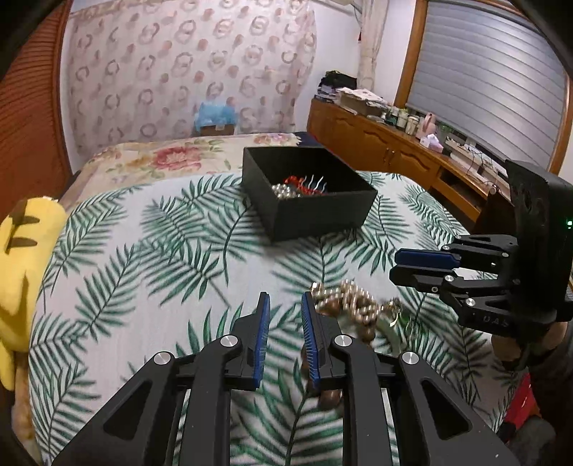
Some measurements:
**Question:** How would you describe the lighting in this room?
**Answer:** Bright and fairly even

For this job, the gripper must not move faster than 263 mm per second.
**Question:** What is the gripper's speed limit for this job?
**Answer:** The gripper's speed limit is 263 mm per second.

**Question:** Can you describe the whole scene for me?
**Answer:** A table covered with a leaf-patterned cloth fills the middle of a room, with a black open box and a small pile of beaded items on it. Black gripper fingers reach in from the bottom edge, and another black gripper is at the right. Behind the table are a bed with a floral cover, a patterned curtain and a brown cabinet with clutter on top.

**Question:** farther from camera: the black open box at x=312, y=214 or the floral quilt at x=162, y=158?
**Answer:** the floral quilt

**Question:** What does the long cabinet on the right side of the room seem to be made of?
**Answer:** Brown wood

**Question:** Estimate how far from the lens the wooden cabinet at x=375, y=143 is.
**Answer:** about 143.0 centimeters

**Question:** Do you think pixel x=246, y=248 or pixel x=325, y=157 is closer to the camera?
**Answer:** pixel x=246, y=248

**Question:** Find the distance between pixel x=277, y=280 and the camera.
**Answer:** about 19.6 centimeters

